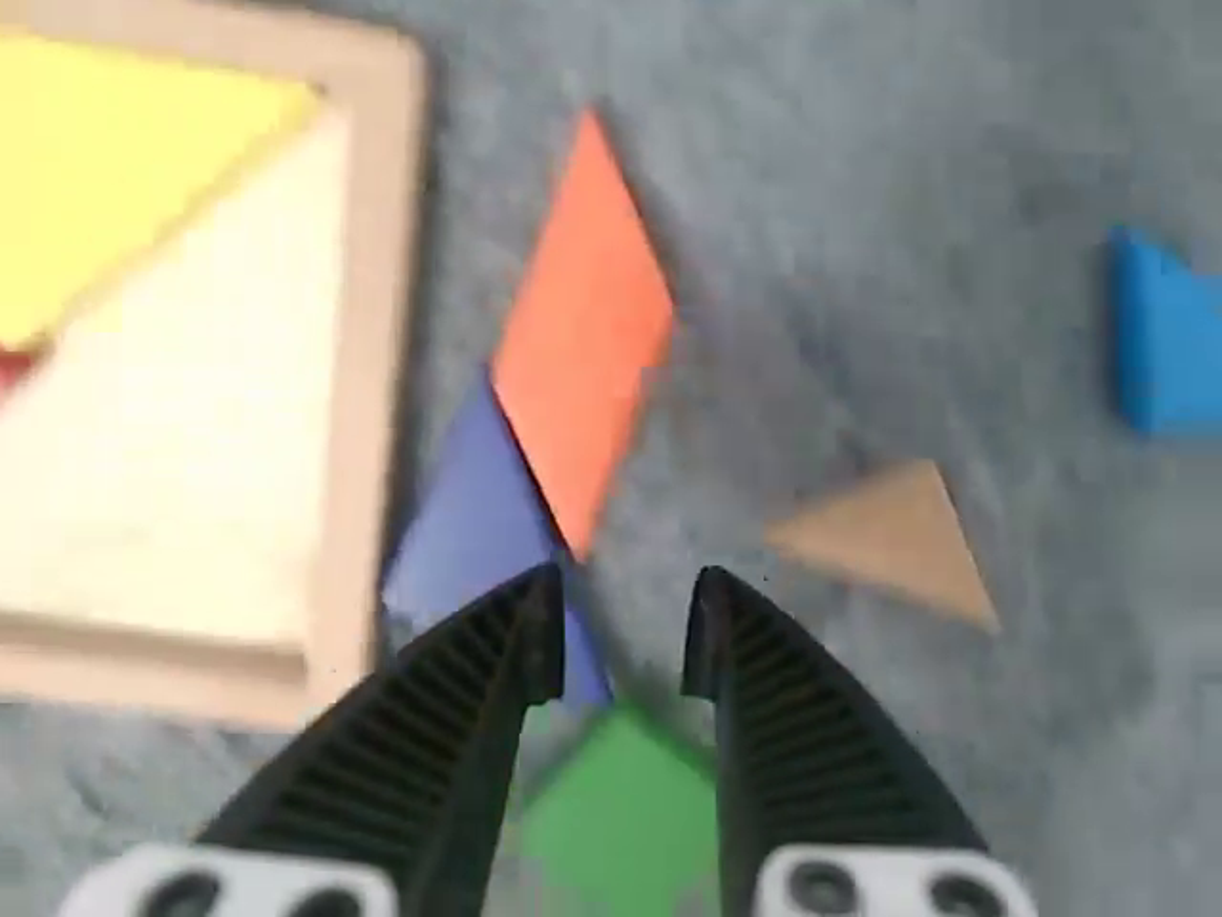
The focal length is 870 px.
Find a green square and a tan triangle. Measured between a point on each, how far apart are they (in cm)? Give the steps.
Green square: at (621, 812), depth ≈ 17.4 cm
Tan triangle: at (896, 541), depth ≈ 16.5 cm
Offset in the image plane ≈ 7.6 cm
Depth offset = 17.4 − 16.5 = 0.9 cm
Distance = √(offset in the image plane² + depth offset²) = √(7.6² + 0.9²) = 7.7 cm
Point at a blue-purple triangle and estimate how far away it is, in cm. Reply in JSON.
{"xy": [463, 533], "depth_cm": 16.2}
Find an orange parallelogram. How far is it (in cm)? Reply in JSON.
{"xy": [583, 335], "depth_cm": 15.3}
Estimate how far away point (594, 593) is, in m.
0.171
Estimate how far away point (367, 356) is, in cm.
15.0
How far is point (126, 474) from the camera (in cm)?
15.9
